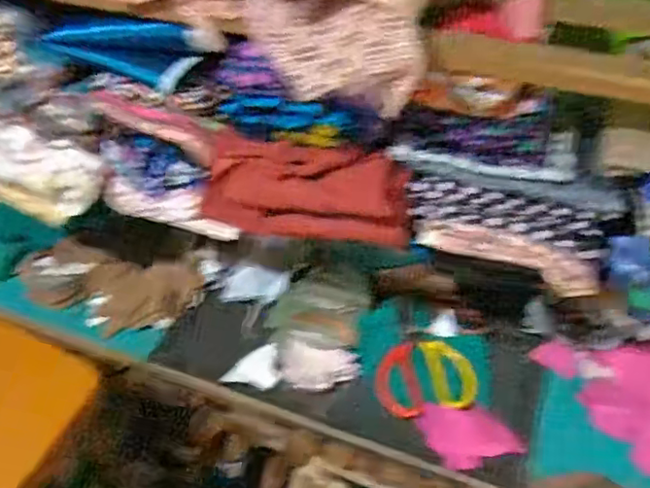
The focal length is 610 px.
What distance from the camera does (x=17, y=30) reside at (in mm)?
699

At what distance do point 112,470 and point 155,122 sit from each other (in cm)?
86.6

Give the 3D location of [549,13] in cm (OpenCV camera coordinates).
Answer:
(23.8, -24.5, 64.3)

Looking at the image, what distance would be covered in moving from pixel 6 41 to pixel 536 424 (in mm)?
842

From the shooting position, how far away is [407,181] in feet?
2.107

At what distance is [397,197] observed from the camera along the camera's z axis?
64.6 cm

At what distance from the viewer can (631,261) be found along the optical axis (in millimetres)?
602

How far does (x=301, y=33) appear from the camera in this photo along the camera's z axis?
1.898 ft

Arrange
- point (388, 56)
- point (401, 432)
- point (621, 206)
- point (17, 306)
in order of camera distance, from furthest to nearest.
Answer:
1. point (17, 306)
2. point (401, 432)
3. point (621, 206)
4. point (388, 56)

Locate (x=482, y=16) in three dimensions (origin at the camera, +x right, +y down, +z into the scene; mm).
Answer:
(166, -240, 639)

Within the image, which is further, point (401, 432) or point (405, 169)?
point (401, 432)

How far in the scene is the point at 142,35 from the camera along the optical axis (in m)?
0.678

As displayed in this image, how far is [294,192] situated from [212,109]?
14.0cm

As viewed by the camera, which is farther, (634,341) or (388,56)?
(634,341)

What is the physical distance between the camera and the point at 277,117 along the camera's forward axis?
63.2 centimetres

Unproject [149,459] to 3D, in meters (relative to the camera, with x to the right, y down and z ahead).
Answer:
(-0.373, 0.457, 1.294)

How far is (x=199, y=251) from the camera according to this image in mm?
975

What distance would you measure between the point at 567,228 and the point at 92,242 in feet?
2.802

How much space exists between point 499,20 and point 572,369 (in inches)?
20.51

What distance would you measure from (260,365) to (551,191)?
459 millimetres

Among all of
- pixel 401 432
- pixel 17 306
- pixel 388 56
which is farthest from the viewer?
pixel 17 306

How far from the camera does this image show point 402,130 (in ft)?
2.031
